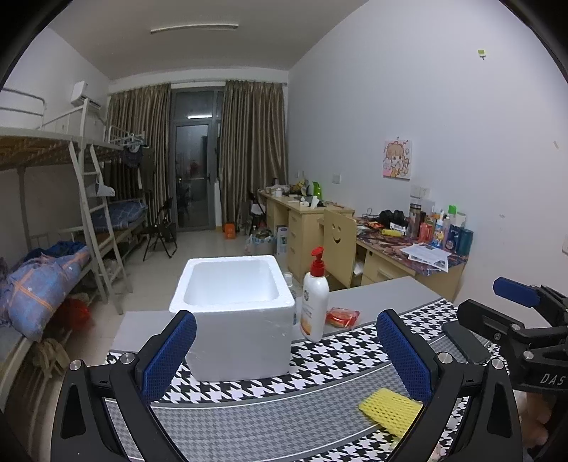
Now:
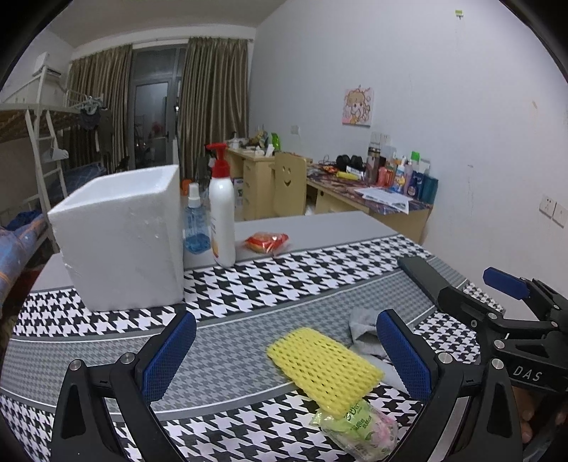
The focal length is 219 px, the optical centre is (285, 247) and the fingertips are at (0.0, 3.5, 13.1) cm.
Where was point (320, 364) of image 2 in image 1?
[396, 412]
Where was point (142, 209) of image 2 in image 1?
[276, 318]
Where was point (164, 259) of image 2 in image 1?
[283, 347]
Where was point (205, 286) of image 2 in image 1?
[302, 359]
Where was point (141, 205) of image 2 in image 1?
[276, 315]
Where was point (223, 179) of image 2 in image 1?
[321, 277]
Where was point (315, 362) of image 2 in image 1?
[393, 410]
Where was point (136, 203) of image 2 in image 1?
[272, 313]
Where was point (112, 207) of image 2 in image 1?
[249, 314]
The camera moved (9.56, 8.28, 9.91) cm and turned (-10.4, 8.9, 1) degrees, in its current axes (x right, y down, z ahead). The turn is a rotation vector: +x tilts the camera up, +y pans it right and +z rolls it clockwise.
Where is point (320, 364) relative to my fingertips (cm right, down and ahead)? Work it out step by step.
Same point in image 1: (396, 412)
Lens distortion: too large to triangulate
Depth by eye ≈ 18.7 cm
Right of the camera ≈ 3.3 cm
Down from the camera ≈ 11.2 cm
From the fingertips = (right, down, depth) - fingertips = (3.3, 11.2, 18.7) - (0.0, 3.5, 13.1) = (3.3, 7.7, 5.6) cm
Between the fingers? no
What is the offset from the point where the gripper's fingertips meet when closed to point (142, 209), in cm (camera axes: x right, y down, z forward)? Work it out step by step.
Same point in image 1: (276, 318)
Lens distortion: too large to triangulate
Depth by eye ≈ 19.5 cm
Right of the camera ≈ -15.3 cm
Down from the camera ≈ -4.0 cm
From the fingertips = (right, down, depth) - fingertips = (-15.3, -4.0, 19.5) - (0.0, 3.5, 13.1) = (-15.3, -7.5, 6.4) cm
Between the fingers? no
